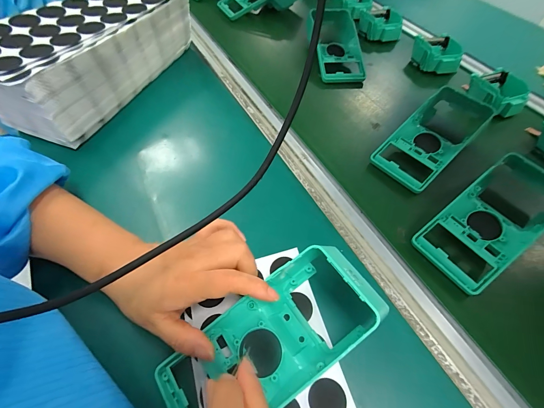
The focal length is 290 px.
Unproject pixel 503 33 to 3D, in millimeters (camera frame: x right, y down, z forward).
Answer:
(634, -468, 793)

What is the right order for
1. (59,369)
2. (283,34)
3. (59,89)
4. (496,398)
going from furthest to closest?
(283,34) > (59,89) > (496,398) > (59,369)

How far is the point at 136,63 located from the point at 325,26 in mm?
386

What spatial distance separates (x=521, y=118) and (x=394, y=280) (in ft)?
1.292

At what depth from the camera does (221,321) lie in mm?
242

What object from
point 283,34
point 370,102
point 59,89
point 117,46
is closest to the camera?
point 59,89

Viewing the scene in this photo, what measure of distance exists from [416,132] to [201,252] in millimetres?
345

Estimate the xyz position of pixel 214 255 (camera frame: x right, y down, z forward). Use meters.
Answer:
(-0.048, 0.043, 0.241)

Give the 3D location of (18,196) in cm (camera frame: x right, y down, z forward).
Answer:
(-20.8, -0.6, 23.8)

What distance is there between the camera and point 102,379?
201 millimetres

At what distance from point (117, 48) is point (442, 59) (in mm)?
537

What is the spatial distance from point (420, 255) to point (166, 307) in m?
0.264

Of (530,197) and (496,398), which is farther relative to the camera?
(530,197)

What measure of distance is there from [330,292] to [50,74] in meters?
0.387

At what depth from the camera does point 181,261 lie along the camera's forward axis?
23.8 cm

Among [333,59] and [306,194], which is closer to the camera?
[306,194]

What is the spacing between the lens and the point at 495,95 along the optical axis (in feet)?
1.486

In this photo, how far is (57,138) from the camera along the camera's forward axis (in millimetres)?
369

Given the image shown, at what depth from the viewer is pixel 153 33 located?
0.435m

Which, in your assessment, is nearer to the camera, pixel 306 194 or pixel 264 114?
pixel 306 194

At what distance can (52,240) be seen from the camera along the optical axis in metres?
0.249

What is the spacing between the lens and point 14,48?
0.336m

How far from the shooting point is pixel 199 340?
221mm
